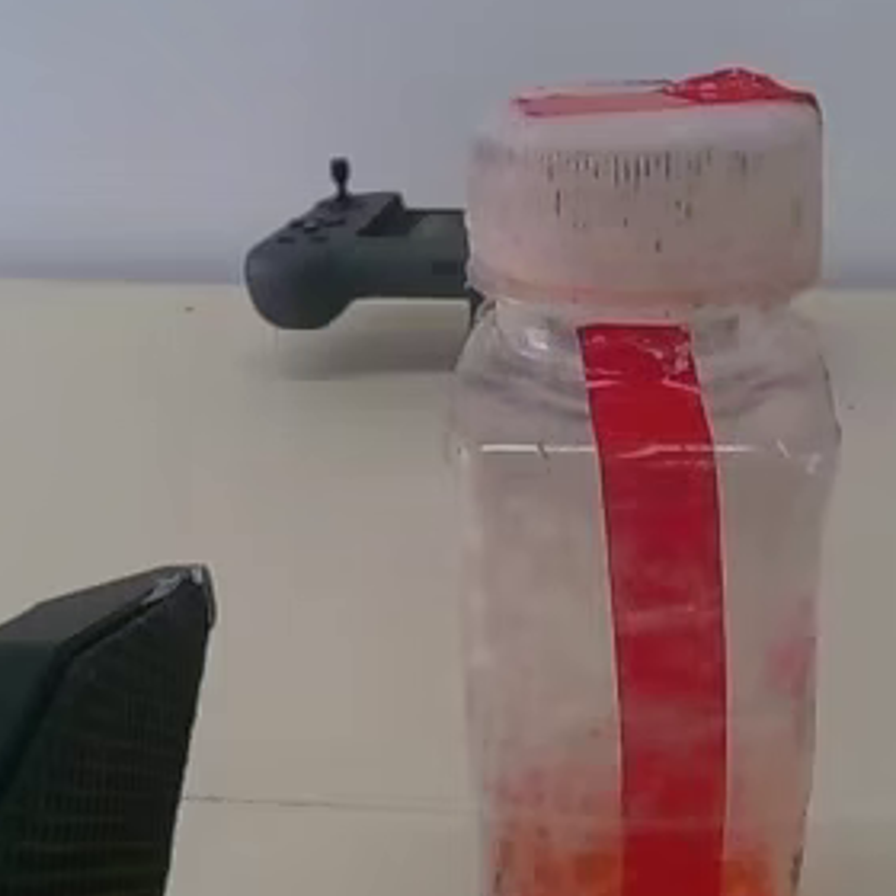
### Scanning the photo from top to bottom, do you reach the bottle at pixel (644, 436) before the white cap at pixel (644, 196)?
no

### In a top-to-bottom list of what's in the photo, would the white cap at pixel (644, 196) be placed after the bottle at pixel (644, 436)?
no

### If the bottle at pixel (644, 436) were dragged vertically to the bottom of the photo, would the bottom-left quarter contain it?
no

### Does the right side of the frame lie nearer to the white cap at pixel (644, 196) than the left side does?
yes

